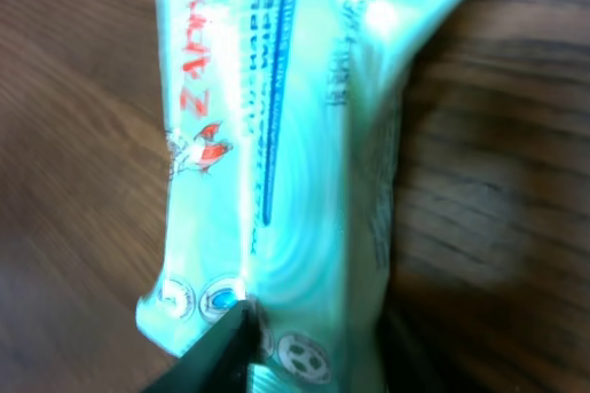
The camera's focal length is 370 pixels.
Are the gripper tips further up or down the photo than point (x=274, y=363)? up
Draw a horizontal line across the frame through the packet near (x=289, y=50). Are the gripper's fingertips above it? no
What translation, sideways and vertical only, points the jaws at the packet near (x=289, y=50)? 0.6 cm to the left / 6.4 cm up
